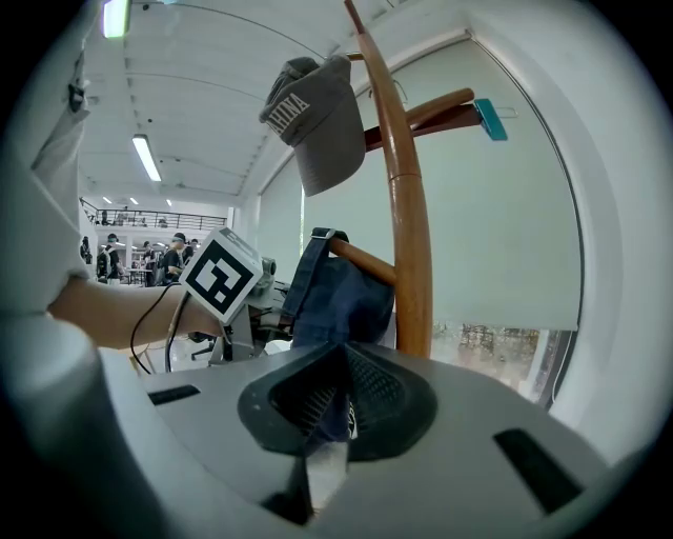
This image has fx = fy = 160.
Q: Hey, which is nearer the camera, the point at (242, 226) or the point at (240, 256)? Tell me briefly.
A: Should be the point at (240, 256).
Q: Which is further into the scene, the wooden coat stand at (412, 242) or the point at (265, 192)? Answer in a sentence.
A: The point at (265, 192) lies farther out.
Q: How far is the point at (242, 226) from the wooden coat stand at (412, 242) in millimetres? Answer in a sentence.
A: I get 3868 mm.
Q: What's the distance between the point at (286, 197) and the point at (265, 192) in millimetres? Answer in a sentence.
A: That's roughly 1077 mm.
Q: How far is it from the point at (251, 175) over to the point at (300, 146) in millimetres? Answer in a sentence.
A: My estimate is 3219 mm.
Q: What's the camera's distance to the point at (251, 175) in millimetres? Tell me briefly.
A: 2519 mm, roughly.
